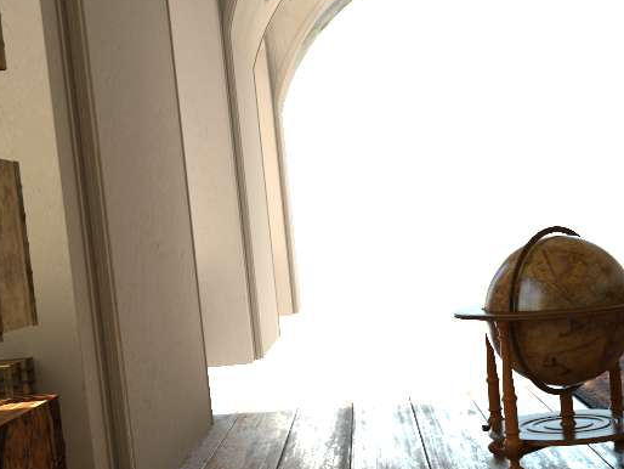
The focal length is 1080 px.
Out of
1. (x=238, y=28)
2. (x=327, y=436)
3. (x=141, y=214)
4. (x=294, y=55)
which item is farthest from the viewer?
(x=294, y=55)

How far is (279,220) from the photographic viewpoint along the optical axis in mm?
21411

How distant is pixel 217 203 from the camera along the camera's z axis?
13553 millimetres

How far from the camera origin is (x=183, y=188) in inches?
357

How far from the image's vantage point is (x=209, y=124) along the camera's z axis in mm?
13562

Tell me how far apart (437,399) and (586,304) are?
3.56 m

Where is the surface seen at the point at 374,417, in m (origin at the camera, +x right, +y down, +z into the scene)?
(0.51, 1.50, 8.72)

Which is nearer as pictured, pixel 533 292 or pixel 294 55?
pixel 533 292

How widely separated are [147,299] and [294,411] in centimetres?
278

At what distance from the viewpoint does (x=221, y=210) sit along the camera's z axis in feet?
44.5

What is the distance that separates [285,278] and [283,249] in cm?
58

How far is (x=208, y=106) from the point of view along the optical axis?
44.5ft

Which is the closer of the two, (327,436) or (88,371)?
(88,371)

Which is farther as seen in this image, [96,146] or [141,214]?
[141,214]

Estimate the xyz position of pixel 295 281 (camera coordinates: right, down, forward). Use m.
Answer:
(-0.34, 0.97, 22.20)

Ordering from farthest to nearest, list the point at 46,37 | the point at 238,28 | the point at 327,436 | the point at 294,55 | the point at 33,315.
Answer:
the point at 294,55
the point at 238,28
the point at 327,436
the point at 46,37
the point at 33,315

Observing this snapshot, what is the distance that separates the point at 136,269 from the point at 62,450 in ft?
16.6

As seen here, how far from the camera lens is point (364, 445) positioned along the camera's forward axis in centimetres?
760

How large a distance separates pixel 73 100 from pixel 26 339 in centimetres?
136

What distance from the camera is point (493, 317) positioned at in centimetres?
600

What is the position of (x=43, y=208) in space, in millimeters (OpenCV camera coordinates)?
(-1397, -131, 5689)

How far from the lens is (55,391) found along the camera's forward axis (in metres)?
5.69

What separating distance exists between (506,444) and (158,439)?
2297 mm
